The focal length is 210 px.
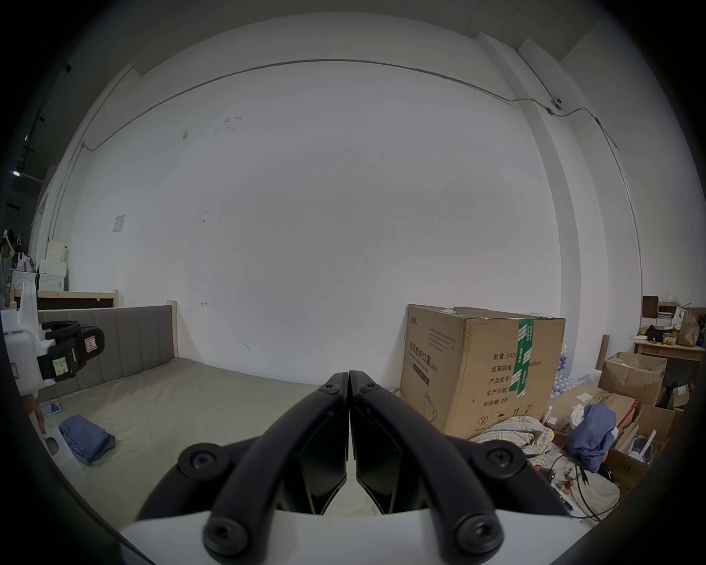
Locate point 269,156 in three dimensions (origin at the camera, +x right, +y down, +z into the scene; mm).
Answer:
(-555, -842, 1155)

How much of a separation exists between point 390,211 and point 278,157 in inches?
32.19

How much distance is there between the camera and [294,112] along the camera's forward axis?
1.171m

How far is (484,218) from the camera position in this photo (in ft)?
3.846

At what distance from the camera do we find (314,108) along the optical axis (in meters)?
1.175

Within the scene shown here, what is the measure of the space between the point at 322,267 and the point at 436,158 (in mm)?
1051

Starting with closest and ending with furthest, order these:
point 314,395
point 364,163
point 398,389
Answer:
1. point 314,395
2. point 398,389
3. point 364,163

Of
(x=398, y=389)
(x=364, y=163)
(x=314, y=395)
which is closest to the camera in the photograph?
(x=314, y=395)

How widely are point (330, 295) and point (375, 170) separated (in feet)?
2.646

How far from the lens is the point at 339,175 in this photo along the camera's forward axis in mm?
1160

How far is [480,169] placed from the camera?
1.183 m

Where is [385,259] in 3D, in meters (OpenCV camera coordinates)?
(0.178, -0.132, 1.149)

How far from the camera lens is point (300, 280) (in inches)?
44.61

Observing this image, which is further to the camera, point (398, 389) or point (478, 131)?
point (478, 131)

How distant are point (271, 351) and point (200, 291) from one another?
2.023ft

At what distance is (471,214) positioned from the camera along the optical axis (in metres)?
1.170

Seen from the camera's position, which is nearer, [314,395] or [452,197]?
[314,395]

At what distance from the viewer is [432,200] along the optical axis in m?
1.166

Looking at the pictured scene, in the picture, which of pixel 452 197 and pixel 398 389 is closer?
pixel 398 389

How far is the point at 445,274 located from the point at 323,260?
0.710 metres

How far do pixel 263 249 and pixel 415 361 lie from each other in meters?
1.012

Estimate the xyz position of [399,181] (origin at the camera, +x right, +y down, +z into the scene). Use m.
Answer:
(0.281, -0.622, 1.166)

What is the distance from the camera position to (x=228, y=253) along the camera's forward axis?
1.127m
